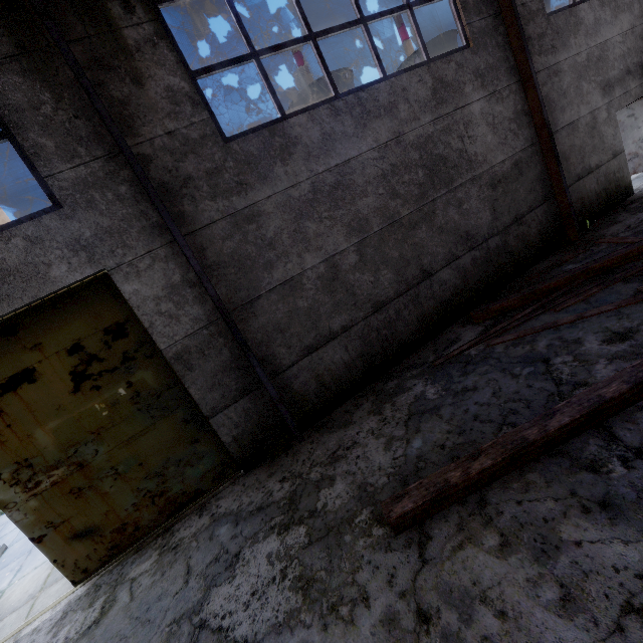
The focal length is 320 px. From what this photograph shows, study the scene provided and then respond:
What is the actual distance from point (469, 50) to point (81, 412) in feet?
31.5

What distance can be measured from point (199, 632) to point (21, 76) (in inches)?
269

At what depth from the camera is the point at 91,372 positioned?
475 centimetres

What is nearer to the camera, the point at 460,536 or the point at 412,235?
the point at 460,536

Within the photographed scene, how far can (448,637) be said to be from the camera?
2342mm

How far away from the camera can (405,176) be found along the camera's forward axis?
6.16m

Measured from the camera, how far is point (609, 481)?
2758 mm

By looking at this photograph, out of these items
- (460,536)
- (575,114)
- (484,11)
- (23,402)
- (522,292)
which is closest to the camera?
(460,536)

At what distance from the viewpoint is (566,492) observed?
9.32 ft

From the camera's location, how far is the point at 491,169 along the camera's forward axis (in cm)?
691

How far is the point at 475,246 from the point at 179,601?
7642 mm

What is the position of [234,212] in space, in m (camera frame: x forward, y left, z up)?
(5.10, 1.38, 1.73)

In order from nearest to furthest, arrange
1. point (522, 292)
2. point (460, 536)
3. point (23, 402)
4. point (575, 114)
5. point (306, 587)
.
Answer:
1. point (460, 536)
2. point (306, 587)
3. point (23, 402)
4. point (522, 292)
5. point (575, 114)

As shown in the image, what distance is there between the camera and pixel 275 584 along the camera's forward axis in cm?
337

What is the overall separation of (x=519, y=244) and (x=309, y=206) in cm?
509

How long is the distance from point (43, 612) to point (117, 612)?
5.64 ft

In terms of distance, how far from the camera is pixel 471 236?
6.84m

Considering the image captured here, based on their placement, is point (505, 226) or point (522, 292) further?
point (505, 226)

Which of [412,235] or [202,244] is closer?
[202,244]

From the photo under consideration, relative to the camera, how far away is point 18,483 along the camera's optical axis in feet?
14.9

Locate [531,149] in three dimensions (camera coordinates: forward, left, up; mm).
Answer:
(7289, -4772, 3906)

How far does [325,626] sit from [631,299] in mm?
5724

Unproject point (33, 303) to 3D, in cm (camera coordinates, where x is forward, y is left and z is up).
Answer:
(445, 399, 24)
